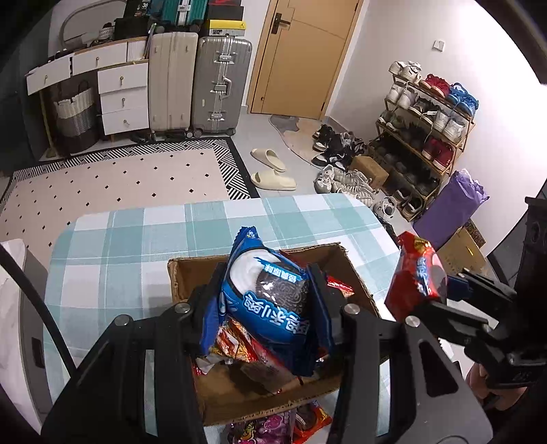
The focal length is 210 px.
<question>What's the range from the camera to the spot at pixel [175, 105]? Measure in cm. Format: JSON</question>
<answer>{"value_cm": 118.1}</answer>
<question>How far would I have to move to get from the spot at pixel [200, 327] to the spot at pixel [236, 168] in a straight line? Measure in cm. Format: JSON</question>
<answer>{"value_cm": 122.4}</answer>
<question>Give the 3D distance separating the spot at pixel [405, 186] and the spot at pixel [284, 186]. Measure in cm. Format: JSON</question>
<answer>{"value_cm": 96.8}</answer>
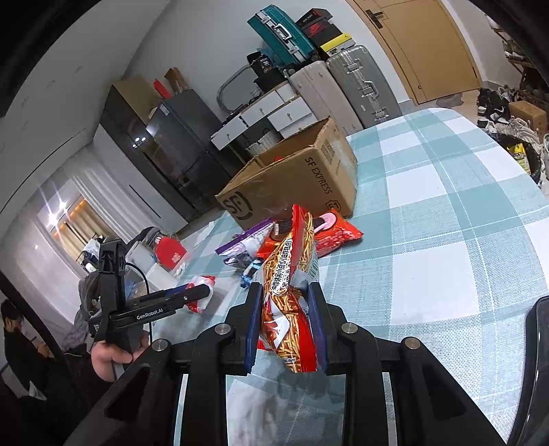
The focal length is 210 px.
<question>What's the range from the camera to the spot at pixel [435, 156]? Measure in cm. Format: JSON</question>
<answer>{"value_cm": 23.4}</answer>
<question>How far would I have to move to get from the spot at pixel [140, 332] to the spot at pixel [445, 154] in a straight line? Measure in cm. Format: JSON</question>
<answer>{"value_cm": 47.7}</answer>
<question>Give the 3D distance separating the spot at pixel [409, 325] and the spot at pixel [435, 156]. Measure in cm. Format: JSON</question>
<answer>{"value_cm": 24.9}</answer>
